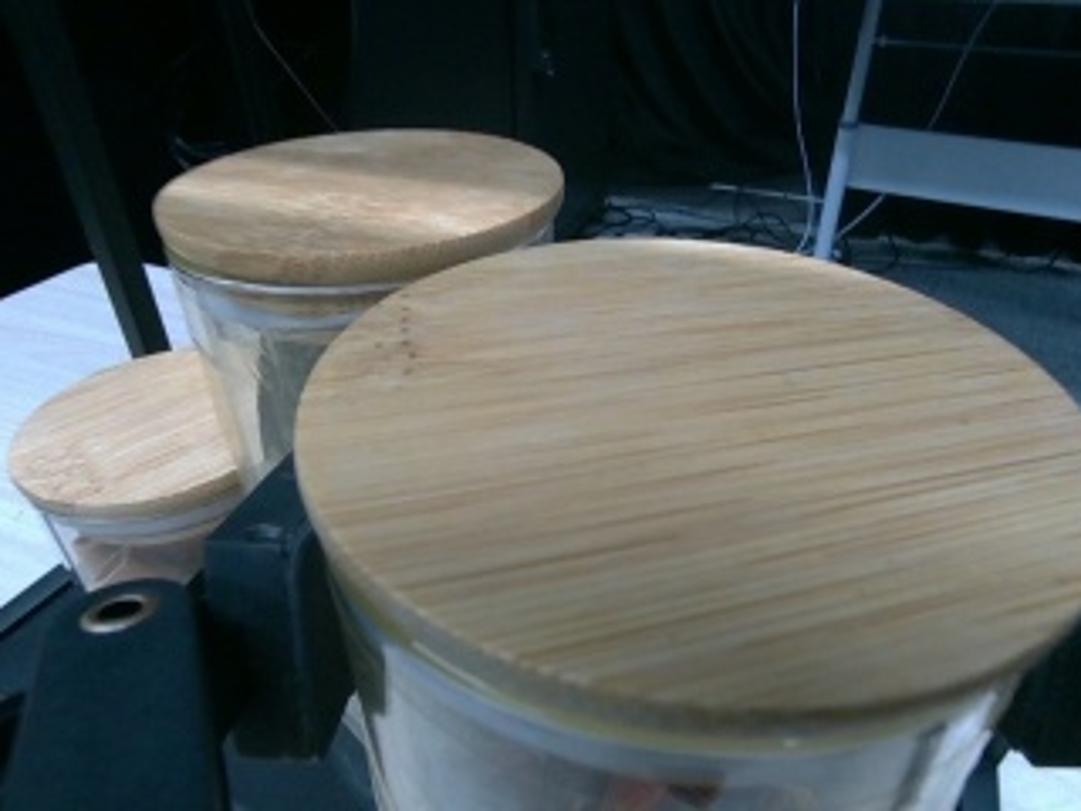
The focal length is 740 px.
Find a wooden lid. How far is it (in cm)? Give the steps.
Position in the image: (356, 207)
Endpoints: (156, 219), (558, 197)
Apparent span = √((558 − 156)² + (219 − 197)²) = 403 px
True span ≈ 6.2 cm
Depth = focal length × true span / apparent span = 740 × 6.2 / 403 = 11.4 cm
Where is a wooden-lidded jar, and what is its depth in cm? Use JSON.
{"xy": [305, 224], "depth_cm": 10.9}
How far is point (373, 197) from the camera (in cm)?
11.8
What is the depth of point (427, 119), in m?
1.531
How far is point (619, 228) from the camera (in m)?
2.065
